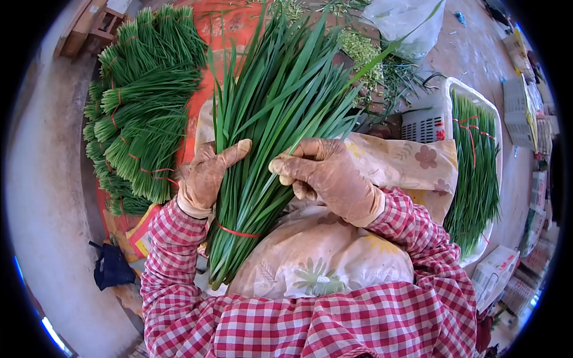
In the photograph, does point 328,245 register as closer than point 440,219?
Yes

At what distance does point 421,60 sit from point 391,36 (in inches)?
15.02

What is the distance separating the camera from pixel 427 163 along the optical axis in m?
0.361

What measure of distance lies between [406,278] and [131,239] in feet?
4.047

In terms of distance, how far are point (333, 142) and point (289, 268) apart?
0.477ft

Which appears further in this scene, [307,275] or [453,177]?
[453,177]

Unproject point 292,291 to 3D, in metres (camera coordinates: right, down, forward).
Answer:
(0.008, 0.121, 0.173)

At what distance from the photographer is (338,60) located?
1.651 ft

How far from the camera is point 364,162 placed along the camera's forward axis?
384 millimetres

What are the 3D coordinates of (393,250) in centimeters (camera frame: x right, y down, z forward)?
(13.7, 8.8, 18.9)

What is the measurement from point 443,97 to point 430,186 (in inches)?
11.82

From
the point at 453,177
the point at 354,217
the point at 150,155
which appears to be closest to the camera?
the point at 354,217

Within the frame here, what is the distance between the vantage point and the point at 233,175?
228 mm

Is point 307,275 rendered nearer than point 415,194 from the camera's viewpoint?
Yes

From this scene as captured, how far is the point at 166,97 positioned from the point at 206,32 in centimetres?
41.1

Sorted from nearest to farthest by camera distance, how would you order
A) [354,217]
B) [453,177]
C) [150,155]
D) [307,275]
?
1. [307,275]
2. [354,217]
3. [453,177]
4. [150,155]

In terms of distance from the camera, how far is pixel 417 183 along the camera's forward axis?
0.335m

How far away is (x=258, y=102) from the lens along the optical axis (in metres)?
0.224

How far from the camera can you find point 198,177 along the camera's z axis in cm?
19.9

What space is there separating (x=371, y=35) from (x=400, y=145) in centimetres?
50.0

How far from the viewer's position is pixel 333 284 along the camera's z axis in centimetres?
16.7

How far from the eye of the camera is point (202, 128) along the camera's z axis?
29.2cm

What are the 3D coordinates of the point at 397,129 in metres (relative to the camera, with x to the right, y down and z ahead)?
(0.497, -0.223, 0.680)
